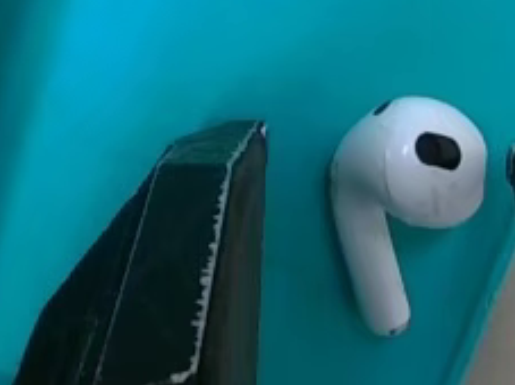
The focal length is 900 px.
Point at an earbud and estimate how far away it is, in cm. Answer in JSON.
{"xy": [411, 159], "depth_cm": 10.2}
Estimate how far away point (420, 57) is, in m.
0.110
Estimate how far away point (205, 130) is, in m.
0.106
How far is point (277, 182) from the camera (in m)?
0.111
